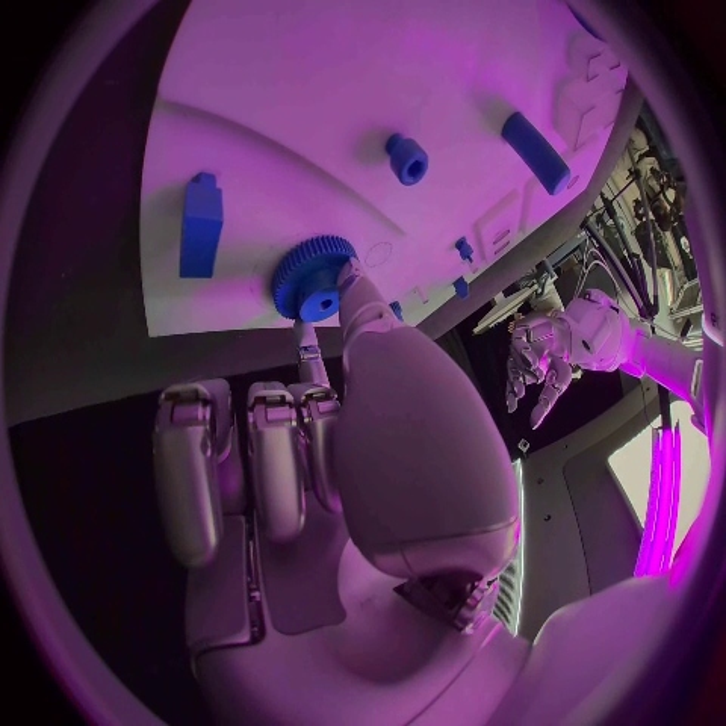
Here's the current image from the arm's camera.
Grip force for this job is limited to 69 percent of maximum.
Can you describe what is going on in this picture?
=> A robot hand is reaching toward a pale board with several blue parts on it, and its thumb and a finger are at a blue gear. A second robot hand is visible on the right, with cables and equipment behind it. The whole scene is tinted by purple-pink light.
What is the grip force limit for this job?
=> The grip force limit is 69 percent of maximum.
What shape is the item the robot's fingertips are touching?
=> It is round, with teeth around its rim and a smaller hub sticking out of the middle.
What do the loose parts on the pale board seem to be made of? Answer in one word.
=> Plastic
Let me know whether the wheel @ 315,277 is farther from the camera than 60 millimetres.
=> yes
